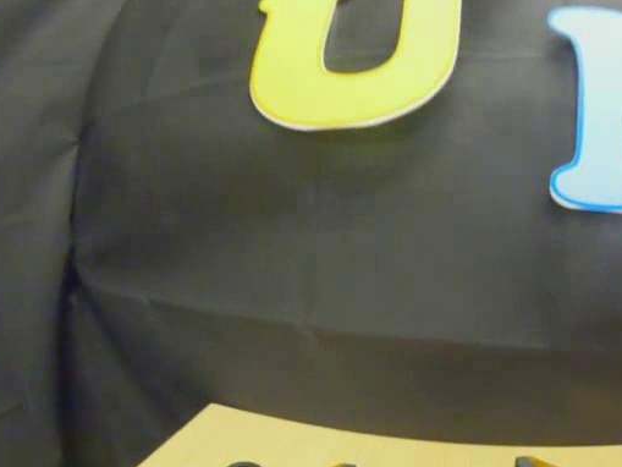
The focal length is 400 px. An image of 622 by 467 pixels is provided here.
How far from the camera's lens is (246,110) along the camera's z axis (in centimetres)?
58.0

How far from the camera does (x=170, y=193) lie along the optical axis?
2.135 feet

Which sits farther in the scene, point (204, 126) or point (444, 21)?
point (204, 126)

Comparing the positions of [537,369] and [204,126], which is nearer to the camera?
[537,369]

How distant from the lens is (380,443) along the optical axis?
471 mm

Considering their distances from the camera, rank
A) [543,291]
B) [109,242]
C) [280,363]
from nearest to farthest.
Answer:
[543,291] → [280,363] → [109,242]

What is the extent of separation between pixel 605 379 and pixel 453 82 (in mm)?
481

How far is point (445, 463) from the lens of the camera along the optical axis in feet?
1.325

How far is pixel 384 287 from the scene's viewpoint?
477 mm

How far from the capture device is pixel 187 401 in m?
0.688

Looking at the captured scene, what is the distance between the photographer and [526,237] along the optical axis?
39.9 cm

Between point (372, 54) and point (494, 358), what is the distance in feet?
1.638

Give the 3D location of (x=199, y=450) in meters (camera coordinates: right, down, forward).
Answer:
(-0.188, 0.335, 0.474)

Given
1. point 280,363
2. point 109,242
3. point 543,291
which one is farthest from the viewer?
point 109,242

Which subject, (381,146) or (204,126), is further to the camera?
(204,126)

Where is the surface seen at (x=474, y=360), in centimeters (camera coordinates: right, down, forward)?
(19.8, 17.8, 42.7)

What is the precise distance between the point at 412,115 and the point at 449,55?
0.360ft

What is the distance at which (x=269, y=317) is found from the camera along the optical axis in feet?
1.835

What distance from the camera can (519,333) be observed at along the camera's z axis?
0.401m

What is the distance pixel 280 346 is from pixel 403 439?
23.8cm

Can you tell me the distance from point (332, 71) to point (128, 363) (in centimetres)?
74.5

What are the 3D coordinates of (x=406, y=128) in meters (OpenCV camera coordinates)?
(0.110, -0.151, 0.465)

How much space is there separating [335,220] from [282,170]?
115 millimetres
